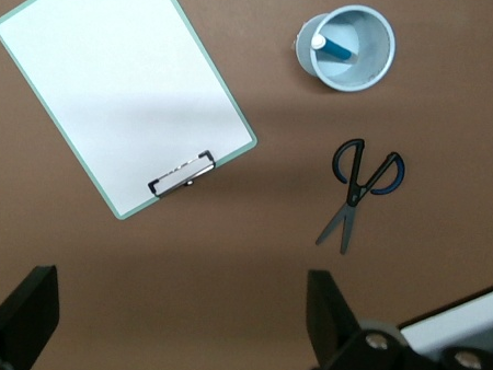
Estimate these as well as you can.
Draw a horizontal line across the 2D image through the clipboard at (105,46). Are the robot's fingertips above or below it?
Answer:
below
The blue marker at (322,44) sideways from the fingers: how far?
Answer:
right 12.3 cm
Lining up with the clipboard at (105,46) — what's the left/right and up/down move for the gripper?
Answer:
left 12.4 cm, up 11.6 cm
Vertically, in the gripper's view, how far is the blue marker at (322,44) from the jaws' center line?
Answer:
up 11.0 cm
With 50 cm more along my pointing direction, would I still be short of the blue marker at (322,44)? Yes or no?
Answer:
no
